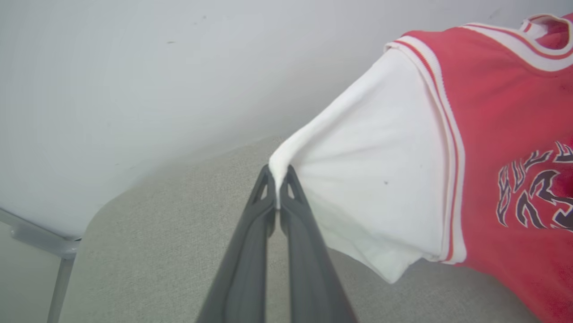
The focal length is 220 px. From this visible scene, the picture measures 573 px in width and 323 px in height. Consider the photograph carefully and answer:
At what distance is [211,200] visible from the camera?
348 millimetres

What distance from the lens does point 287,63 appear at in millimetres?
501

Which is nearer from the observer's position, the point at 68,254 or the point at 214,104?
the point at 214,104

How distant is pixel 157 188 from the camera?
392 millimetres

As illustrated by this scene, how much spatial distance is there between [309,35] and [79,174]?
2.142 feet

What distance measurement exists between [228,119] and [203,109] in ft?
0.214

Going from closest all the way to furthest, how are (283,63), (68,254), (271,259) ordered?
(271,259) → (283,63) → (68,254)

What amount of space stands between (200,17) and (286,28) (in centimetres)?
16.9

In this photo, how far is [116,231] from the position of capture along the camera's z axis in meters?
0.345

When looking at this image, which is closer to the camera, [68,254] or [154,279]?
[154,279]

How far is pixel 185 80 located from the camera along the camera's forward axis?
1.499 feet

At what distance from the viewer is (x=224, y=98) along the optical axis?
1.683 feet

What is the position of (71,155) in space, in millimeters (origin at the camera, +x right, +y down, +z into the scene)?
(-499, 0, 490)

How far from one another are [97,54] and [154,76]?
0.096 meters

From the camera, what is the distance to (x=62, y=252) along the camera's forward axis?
2.156 ft

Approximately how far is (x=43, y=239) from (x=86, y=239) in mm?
489

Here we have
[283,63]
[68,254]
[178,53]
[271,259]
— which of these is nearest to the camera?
[271,259]

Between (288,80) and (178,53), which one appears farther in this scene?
(288,80)

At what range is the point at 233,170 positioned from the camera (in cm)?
39.1

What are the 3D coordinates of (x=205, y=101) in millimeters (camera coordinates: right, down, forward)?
(-182, -125, 502)

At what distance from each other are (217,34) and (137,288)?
0.436 m

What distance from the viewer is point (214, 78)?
1.550 ft

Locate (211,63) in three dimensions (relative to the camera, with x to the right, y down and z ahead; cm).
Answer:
(-15.1, -19.1, 45.0)
